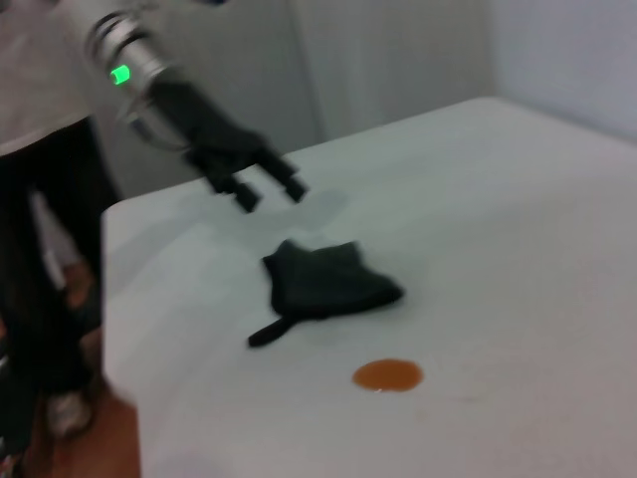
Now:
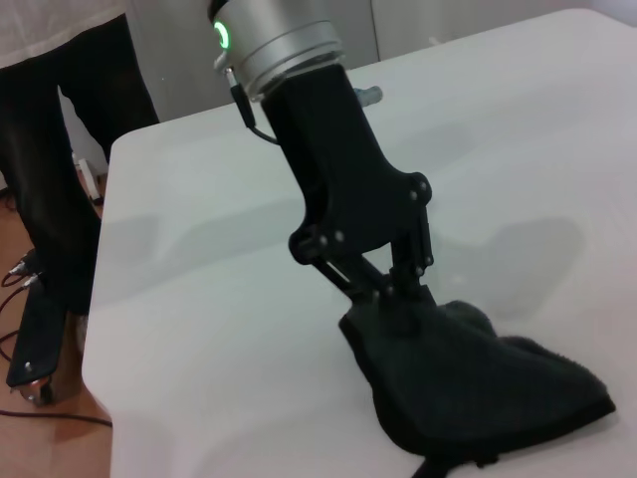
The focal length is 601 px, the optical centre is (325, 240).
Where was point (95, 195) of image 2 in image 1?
[61, 285]
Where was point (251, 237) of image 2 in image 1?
[234, 267]
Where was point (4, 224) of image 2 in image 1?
out of view
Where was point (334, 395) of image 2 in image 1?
[311, 367]
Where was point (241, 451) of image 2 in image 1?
[239, 410]
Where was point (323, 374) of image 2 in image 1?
[301, 354]
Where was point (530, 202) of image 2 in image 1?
[456, 229]
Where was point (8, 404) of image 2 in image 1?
out of view
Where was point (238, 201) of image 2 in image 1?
[221, 243]
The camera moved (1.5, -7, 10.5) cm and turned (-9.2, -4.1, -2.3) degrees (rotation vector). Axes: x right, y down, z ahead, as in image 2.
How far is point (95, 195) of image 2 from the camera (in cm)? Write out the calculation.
Same point in image 1: (61, 285)
Lens distortion: small
With the camera's turn undone = (61, 285) rotated by (9.2, 4.1, 2.3) degrees = (111, 179)
Disparity in x = 111 − 95 = 16 px
Pixels from centre = 111 − 325 = -214 px
Depth = (focal length × move right − pixels from centre × move ahead) ÷ disparity = (601 × 1.5 − (-214) × 10.5) ÷ 16 = (901.5 − (-2247)) ÷ 16 = 3148.5 ÷ 16 = 196.8 cm
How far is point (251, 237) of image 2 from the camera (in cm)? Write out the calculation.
Same point in image 1: (234, 267)
Lens distortion: small
With the camera's turn undone = (234, 267) rotated by (9.2, 4.1, 2.3) degrees = (278, 168)
Disparity in y = 168 − 237 = -69 px
Pixels from centre = 168 − 240 = -72 px
Depth = (focal length × move down − pixels from centre × move ahead) ÷ disparity = (601 × (-7) − (-72) × 10.5) ÷ (-69) = (-4207 − (-756)) ÷ (-69) = -3451 ÷ (-69) = 50.0 cm
